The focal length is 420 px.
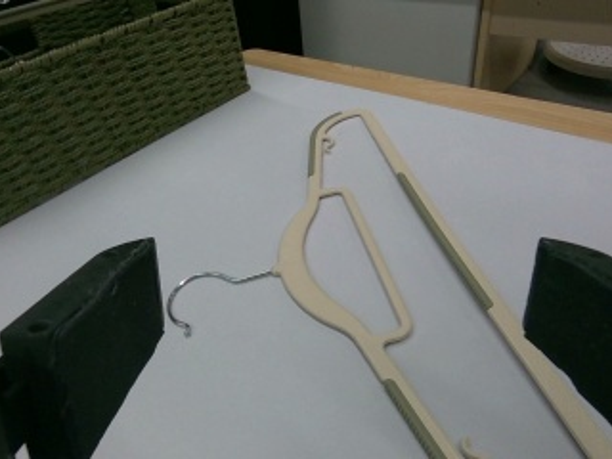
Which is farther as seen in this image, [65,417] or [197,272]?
[197,272]

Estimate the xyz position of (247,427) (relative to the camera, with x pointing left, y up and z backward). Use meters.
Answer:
(0.031, -0.104, -0.218)

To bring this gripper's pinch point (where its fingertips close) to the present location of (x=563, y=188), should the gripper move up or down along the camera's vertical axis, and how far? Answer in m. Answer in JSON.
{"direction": "up", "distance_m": 0.038}

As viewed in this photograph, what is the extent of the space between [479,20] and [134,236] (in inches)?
54.85

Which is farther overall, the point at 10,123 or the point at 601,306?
the point at 10,123

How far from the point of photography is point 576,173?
33.0 centimetres

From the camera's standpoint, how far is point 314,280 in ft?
0.935

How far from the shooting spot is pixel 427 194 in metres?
0.338

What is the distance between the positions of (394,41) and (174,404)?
158.6 centimetres

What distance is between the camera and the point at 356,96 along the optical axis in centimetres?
48.6

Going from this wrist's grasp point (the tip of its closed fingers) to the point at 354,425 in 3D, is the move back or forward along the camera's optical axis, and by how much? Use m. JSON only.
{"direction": "forward", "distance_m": 0.098}

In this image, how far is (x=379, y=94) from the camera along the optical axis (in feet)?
1.578

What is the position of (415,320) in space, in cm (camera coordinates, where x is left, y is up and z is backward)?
(-6.7, -5.5, -25.1)

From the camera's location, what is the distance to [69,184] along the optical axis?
1.368 ft

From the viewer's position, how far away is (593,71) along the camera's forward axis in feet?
5.052

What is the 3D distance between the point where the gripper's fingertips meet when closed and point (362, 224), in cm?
20.9

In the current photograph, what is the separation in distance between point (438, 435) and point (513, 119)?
14.16 inches

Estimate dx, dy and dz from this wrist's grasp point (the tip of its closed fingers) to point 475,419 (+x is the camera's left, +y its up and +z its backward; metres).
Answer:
(-0.075, -0.088, -0.092)

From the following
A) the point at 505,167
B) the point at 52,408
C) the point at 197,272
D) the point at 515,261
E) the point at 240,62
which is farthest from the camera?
the point at 240,62

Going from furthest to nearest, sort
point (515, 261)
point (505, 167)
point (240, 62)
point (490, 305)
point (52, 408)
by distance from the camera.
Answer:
point (240, 62)
point (505, 167)
point (515, 261)
point (490, 305)
point (52, 408)

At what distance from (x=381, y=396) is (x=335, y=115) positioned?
31.1 cm

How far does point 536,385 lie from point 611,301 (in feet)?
0.553

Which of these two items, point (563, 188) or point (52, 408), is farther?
point (563, 188)

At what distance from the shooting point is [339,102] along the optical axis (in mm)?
481

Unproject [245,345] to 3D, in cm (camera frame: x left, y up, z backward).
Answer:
(3.7, -7.1, -25.5)

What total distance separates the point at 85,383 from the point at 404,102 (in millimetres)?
450

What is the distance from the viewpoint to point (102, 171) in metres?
0.436
